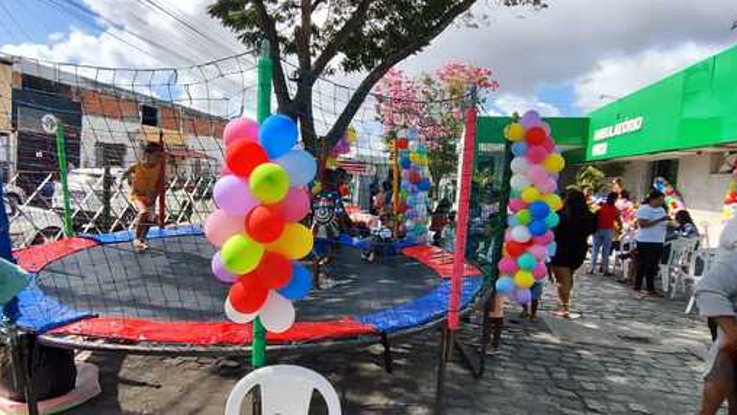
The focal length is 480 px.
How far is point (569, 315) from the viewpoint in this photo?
5.80 m

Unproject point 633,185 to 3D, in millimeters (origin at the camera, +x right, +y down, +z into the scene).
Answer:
(8244, -702, 15533)

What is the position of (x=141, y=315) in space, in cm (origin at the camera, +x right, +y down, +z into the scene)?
(-161, 76, 325)

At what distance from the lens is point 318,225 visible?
5.49 m

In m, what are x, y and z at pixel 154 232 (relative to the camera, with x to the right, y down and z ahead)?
(-3.15, 0.37, 6.79)

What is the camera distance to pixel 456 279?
2.69m

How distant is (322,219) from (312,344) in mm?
2892

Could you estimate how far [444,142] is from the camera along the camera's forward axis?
41.0 ft

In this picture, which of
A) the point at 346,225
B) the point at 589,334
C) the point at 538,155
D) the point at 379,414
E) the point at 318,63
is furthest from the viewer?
the point at 346,225

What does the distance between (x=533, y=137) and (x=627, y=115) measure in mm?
11177

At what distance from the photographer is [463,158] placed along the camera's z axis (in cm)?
286

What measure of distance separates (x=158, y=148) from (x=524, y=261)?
4.12m

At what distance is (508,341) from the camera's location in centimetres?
485

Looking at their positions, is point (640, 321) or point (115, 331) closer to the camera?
point (115, 331)

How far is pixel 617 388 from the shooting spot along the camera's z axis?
12.7 ft

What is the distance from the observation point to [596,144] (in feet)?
53.0

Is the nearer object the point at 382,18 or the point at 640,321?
the point at 640,321

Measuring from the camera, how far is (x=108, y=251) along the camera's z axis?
5485 mm

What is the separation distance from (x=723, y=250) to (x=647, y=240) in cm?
405

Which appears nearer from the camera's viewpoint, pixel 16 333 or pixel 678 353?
pixel 16 333

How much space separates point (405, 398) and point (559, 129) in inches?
638

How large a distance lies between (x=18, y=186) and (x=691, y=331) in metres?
11.3

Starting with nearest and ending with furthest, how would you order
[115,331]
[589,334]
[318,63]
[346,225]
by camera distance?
[115,331]
[589,334]
[318,63]
[346,225]
